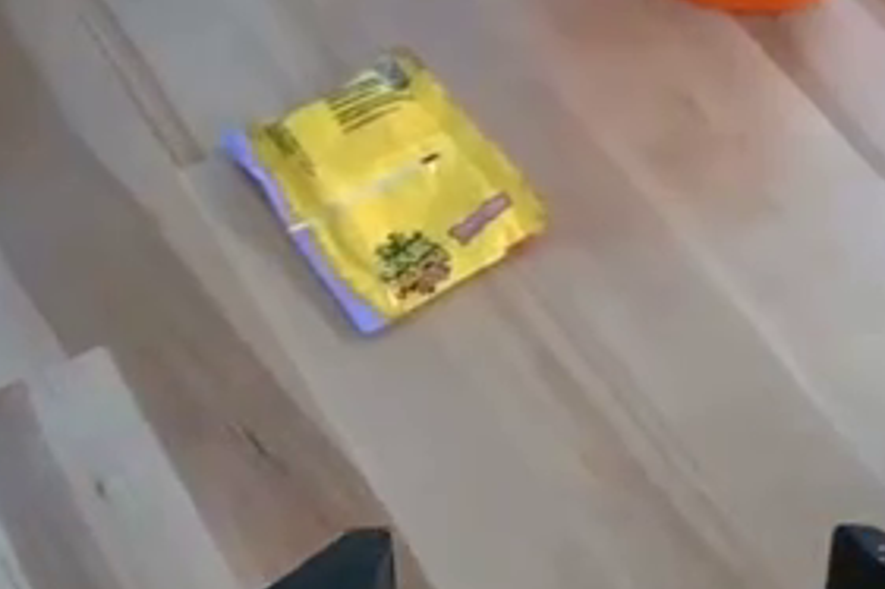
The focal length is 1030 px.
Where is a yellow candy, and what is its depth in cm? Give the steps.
Pixel: (401, 200)
Endpoints: (329, 96), (460, 281)
Apparent span = √((460 − 329)² + (281 − 96)²) = 227 px
True span ≈ 7.5 cm
Distance = focal length × true span / apparent span = 1030 × 7.5 / 227 = 34.0 cm
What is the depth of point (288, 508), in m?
0.279
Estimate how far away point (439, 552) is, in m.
0.280
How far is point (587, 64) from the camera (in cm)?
37.7
